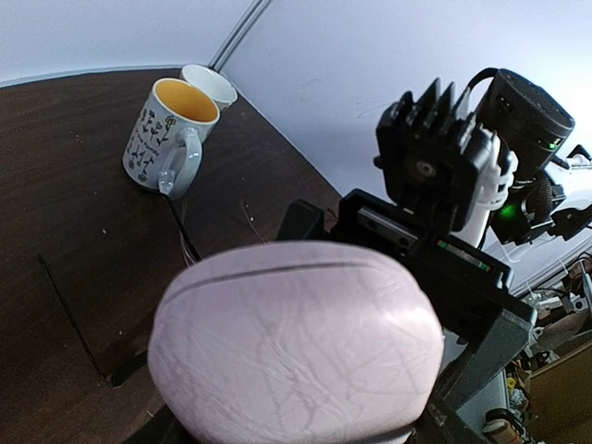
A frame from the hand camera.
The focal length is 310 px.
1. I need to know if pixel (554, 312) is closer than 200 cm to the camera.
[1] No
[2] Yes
2
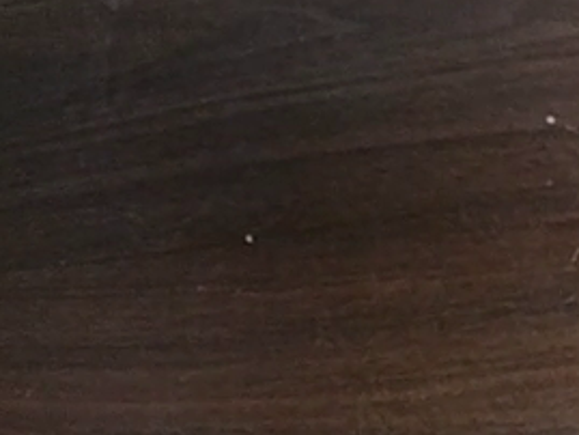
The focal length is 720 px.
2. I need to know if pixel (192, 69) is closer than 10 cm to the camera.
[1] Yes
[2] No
2
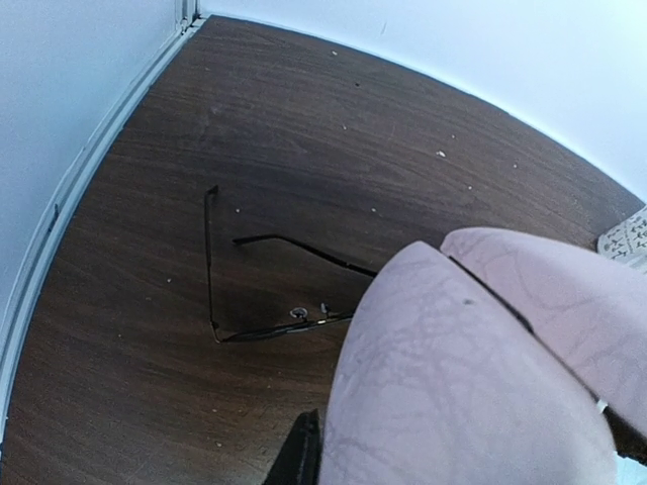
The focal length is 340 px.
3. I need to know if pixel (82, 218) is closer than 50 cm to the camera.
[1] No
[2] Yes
2
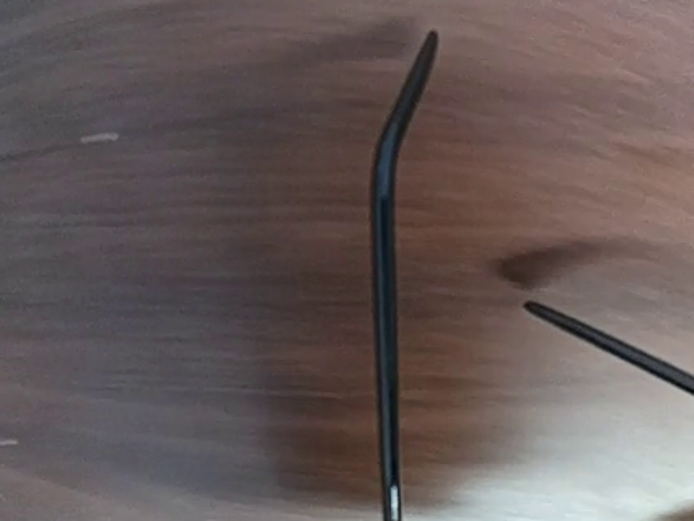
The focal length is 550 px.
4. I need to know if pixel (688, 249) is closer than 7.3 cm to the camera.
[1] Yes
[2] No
2
